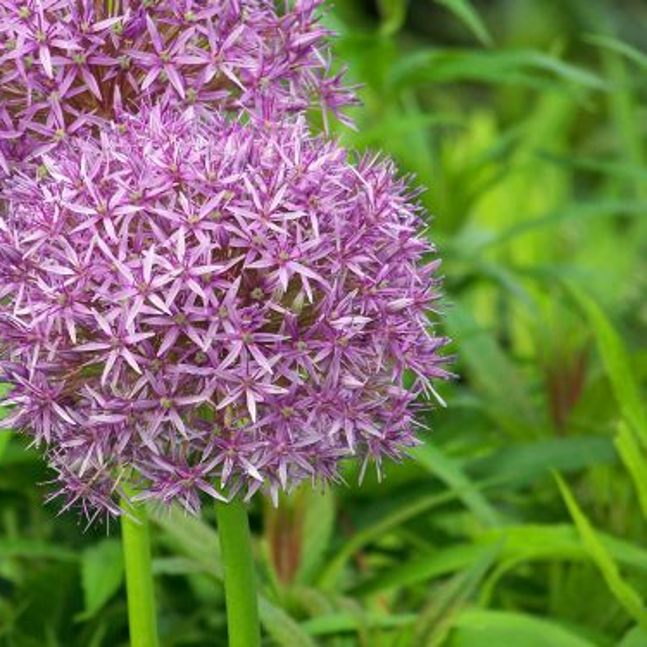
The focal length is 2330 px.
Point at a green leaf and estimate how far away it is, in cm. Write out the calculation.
Position in the image: (492, 69)
Edges: (394, 64), (608, 83)
Span in pixels = √((608 - 394)² + (83 - 64)²) = 215 px
True span ≈ 8.0 cm
Depth = focal length × true span / span in pixels = 2330 × 8.0 / 215 = 86.7 cm
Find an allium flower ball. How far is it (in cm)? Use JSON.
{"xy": [207, 307], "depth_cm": 54.0}
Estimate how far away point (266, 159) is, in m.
0.56
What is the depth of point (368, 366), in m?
0.56
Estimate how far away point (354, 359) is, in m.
0.55
